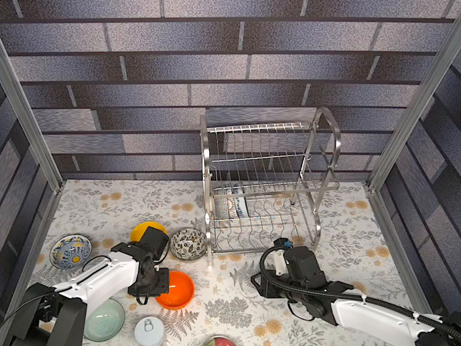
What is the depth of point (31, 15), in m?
0.832
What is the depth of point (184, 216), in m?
1.136
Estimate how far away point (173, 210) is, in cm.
115.9
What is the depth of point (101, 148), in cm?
115.6
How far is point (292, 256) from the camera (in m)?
0.721
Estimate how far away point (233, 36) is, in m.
0.883
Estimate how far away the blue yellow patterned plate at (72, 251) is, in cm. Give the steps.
True size ≈ 12.6 cm
Edge pixels: (56, 266), (87, 236)
Size in the image = √((87 - 56)² + (266 - 236)²) = 43 px
Focal length ≈ 330 px
Depth = focal length × true size / size in the image = 330 × 12.6 / 43 = 96.7 cm
